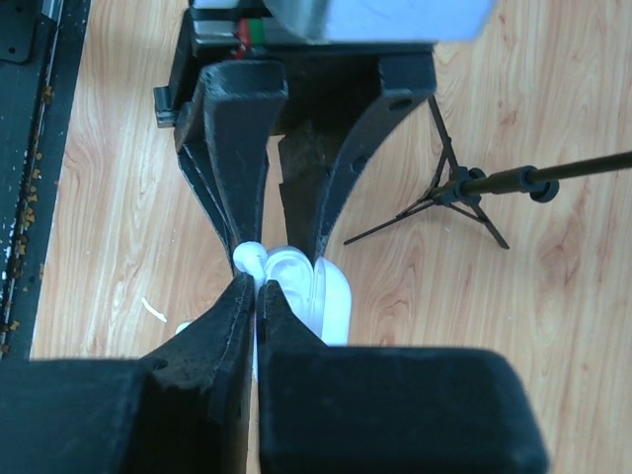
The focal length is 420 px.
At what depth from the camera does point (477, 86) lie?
49.2 cm

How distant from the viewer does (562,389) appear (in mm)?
519

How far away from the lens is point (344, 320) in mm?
175

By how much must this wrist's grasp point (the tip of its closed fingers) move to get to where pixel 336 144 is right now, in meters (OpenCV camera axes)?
(0.028, -0.051, 0.008)

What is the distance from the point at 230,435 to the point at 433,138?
454 millimetres

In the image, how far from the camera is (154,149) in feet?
1.353

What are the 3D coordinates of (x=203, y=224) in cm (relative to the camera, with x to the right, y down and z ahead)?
(-11.5, -1.3, 42.4)

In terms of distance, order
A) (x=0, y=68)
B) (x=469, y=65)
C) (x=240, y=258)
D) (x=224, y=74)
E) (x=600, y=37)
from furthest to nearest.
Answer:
(x=600, y=37) → (x=469, y=65) → (x=0, y=68) → (x=240, y=258) → (x=224, y=74)

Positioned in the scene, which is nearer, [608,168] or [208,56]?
[208,56]

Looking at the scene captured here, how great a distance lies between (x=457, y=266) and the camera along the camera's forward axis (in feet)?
1.600

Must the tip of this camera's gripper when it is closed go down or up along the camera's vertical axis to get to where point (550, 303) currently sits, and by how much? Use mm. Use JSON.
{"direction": "down", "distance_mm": 60}

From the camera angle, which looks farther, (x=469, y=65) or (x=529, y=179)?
(x=469, y=65)

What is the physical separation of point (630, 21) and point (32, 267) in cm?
72.8

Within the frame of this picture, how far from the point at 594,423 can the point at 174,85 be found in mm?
598

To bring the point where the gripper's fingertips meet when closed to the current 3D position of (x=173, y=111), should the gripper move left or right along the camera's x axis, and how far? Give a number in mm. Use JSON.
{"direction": "left", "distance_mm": 40}

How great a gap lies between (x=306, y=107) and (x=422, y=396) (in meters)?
0.148

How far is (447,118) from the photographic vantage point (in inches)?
19.04

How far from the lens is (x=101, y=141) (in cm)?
40.0

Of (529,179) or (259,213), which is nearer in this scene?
(259,213)

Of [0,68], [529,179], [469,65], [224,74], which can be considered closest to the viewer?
[224,74]

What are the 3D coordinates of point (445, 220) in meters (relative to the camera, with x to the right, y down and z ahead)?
(0.142, -0.018, 0.484)

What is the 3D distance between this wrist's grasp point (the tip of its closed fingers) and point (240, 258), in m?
0.012

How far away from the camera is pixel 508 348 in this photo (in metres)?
0.503

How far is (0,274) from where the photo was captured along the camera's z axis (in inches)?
14.96

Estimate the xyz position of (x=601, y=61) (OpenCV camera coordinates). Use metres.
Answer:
(0.333, -0.206, 0.527)

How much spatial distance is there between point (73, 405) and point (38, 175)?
45.6 centimetres

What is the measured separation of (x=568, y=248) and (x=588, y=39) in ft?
0.807
